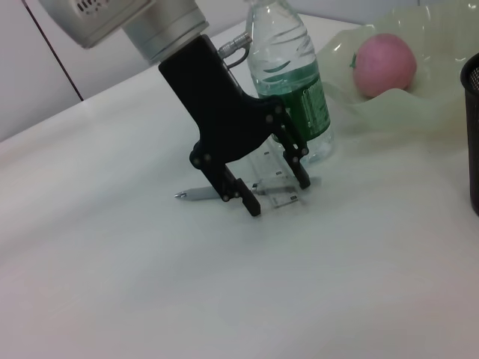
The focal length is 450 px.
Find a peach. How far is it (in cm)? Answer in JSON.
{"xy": [384, 64], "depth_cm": 46.4}
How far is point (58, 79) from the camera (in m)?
0.83
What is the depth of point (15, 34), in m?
0.77
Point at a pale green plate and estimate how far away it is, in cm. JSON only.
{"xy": [418, 44], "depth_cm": 52.7}
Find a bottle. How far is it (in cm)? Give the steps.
Location: (287, 78)
Opposite edges: (255, 87), (318, 73)
Size in the image = √((318 − 255)² + (87 − 73)²) = 65 px
Physical size ≈ 5.7 cm
Distance from the camera = focal length × physical size / size in the image = 450 × 5.7 / 65 = 39.5 cm
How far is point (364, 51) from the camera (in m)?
0.48
